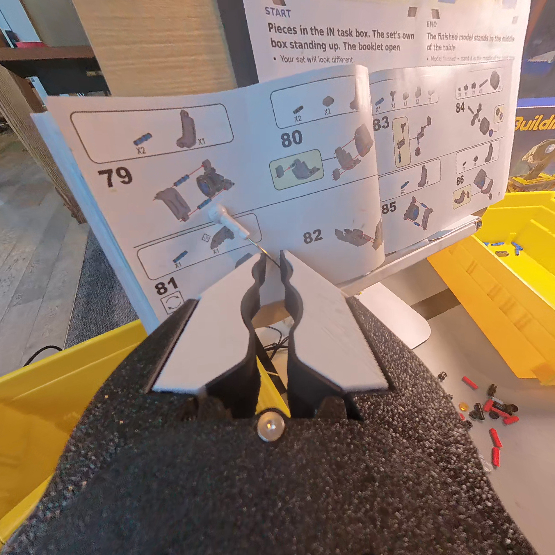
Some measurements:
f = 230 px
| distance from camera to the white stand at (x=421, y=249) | 20 centimeters |
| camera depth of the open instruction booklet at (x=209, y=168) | 12 centimeters |
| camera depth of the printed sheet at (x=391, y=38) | 16 centimeters |
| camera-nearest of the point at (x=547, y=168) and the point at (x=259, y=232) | the point at (x=259, y=232) |
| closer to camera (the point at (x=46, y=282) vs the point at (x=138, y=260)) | the point at (x=138, y=260) |
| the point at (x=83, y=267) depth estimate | 154 centimeters |
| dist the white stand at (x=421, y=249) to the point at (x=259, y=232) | 15 centimeters |
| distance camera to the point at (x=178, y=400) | 6 centimeters |
